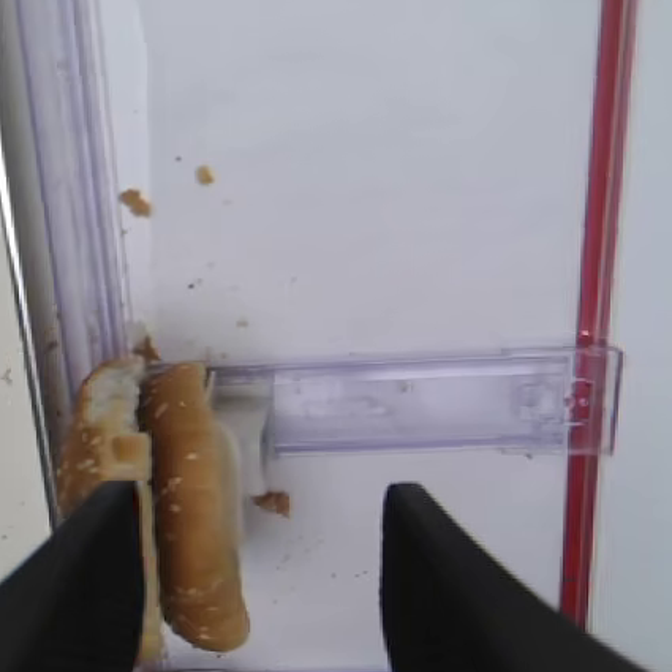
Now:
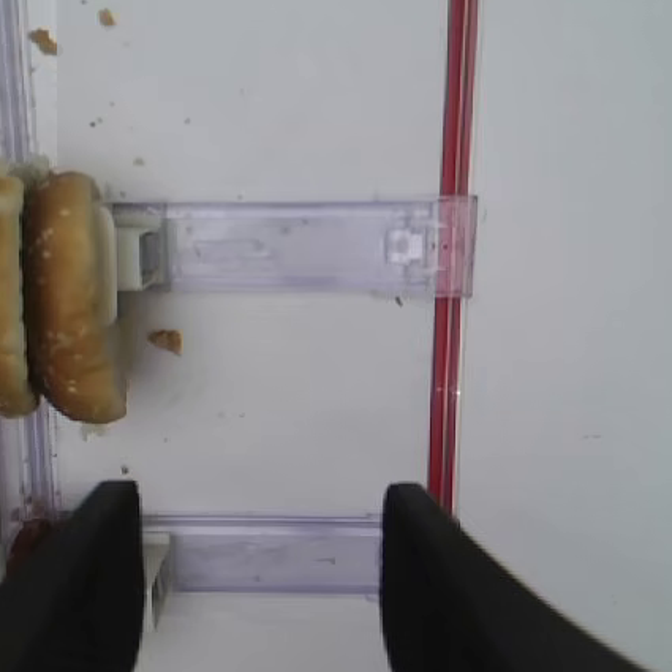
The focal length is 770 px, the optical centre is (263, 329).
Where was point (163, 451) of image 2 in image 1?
[274, 609]
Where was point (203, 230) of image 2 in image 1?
[313, 390]
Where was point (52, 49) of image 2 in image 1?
[145, 211]
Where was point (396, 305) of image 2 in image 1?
[525, 460]
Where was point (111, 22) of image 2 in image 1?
[209, 180]
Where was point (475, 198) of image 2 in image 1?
[617, 351]
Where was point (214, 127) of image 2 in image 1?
[324, 286]
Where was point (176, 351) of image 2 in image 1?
[285, 513]
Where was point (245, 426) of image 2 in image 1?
[361, 583]
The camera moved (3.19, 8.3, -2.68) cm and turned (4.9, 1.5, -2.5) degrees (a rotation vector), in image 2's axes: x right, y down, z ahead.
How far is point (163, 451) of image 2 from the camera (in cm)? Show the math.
Same point in image 1: (274, 609)
Lens distortion: small
With the camera's turn undone = (274, 609) rotated by (-4.9, -1.5, 2.5) degrees = (240, 686)
Disparity in y = 686 - 451 = 235 px
Pixels from centre = 686 - 329 = 357 px
Depth = (focal length * move down - pixels from centre * move ahead) / disparity = (770 * 8.3 - 357 * (-2.68)) / 235 = (6391 - (-956.76)) / 235 = 7347.76 / 235 = 31.3 cm
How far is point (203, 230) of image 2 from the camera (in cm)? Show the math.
Same point in image 1: (313, 390)
Lens distortion: small
With the camera's turn undone = (313, 390) rotated by (-4.9, -1.5, 2.5) degrees = (289, 458)
Disparity in y = 458 - 230 = 228 px
Pixels from centre = 458 - 329 = 129 px
Depth = (focal length * move down - pixels from centre * move ahead) / disparity = (770 * 8.3 - 129 * (-2.68)) / 228 = (6391 - (-345.72)) / 228 = 6736.72 / 228 = 29.5 cm
